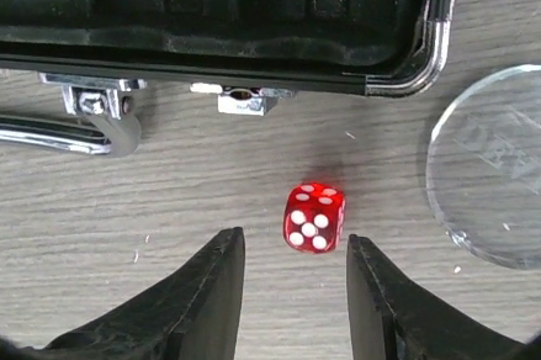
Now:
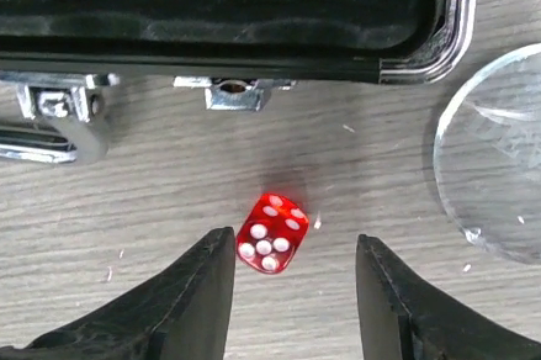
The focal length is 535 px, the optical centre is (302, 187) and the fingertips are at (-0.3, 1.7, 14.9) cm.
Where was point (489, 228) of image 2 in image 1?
[476, 233]
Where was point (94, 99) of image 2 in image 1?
[125, 100]
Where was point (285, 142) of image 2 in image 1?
[293, 145]
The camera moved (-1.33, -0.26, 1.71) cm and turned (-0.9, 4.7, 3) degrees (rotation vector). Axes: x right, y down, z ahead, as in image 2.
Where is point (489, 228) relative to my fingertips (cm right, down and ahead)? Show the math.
Match in image 1: (476, 233)
Lens distortion: small
With the camera's turn undone = (476, 233) rotated by (0.9, -4.7, -3) degrees = (430, 216)
Parallax in x = 430 - 489 = -59 px
Pixels from centre = 430 - 302 = 128 px
Depth = (focal length × move right - pixels from centre × move ahead) / parallax = (535 × (-1.33) - 128 × 1.71) / (-59) = (-711.55 - 218.88) / (-59) = -930.43 / (-59) = 15.8 cm
Right of the camera = (x - centre x) × depth / focal length = (489 - 302) × 15.8 / 535 = 5.5 cm
Down from the camera = (y - centre y) × depth / focal length = (228 - 187) × 15.8 / 535 = 1.2 cm
Offset = (right, down, depth) - fingertips = (5.5, 1.2, 15.8) - (-0.3, 1.7, 14.9) = (5.8, -0.5, 0.9) cm
Between the fingers? no
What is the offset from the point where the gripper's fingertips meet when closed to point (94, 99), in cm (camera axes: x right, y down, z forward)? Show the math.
Match in image 1: (125, 100)
Lens distortion: small
With the camera's turn undone = (125, 100) rotated by (0.9, -4.7, -3) degrees = (70, 99)
Parallax in x = 70 - 94 = -24 px
Pixels from centre = 70 - 302 = -232 px
Depth = (focal length × move right - pixels from centre × move ahead) / parallax = (535 × (-1.33) - (-232) × 1.71) / (-24) = (-711.55 - (-396.72)) / (-24) = -314.83 / (-24) = 13.1 cm
Right of the camera = (x - centre x) × depth / focal length = (94 - 302) × 13.1 / 535 = -5.1 cm
Down from the camera = (y - centre y) × depth / focal length = (99 - 187) × 13.1 / 535 = -2.2 cm
Offset = (right, down, depth) - fingertips = (-5.1, -2.2, 13.1) - (-0.3, 1.7, 14.9) = (-4.8, -3.9, -1.8) cm
Between the fingers? no
